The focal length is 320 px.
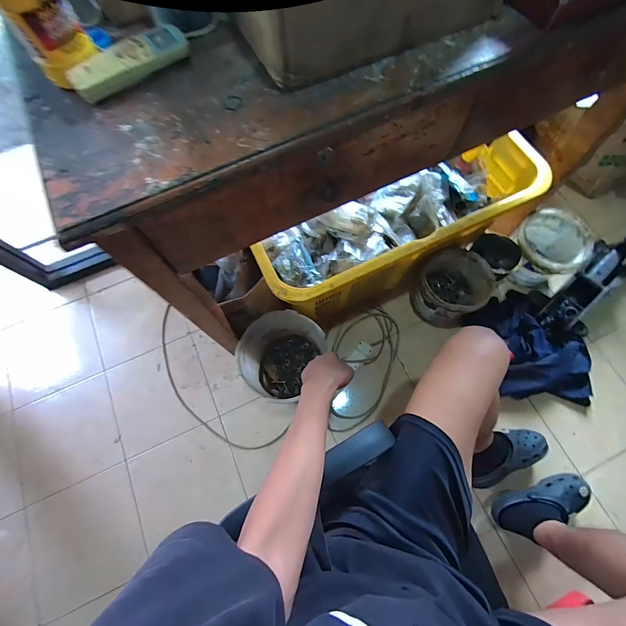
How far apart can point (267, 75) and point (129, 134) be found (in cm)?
17.4

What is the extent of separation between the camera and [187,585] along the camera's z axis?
0.23 meters

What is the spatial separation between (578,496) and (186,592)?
1.04 m

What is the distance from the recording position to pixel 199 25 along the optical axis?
405 mm

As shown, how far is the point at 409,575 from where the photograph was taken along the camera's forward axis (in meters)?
0.39

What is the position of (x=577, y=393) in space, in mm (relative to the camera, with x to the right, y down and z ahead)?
(837, 256, 1001)

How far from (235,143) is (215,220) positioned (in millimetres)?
100

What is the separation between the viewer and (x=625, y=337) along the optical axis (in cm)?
109.9

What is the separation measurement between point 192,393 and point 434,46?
104.9 centimetres

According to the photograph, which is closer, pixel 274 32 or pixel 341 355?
pixel 274 32

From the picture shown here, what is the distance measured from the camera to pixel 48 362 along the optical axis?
50.47 inches

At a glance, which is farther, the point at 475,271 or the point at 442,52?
the point at 475,271

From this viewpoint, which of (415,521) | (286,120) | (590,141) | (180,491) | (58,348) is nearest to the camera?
(286,120)

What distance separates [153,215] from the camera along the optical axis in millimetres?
343

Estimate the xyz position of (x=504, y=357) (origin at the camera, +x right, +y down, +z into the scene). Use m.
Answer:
(0.318, 0.074, 0.524)

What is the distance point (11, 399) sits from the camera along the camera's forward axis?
1063 mm

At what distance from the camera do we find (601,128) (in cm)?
75.8

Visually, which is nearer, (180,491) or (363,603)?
(363,603)

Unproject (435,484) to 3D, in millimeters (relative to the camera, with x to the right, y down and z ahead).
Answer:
(174, 245, 451)

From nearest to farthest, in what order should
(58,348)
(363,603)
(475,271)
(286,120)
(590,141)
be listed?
(363,603) < (286,120) < (590,141) < (475,271) < (58,348)

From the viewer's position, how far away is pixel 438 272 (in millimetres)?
1135

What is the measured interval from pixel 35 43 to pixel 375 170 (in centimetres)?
42.2

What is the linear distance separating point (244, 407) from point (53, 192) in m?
0.82
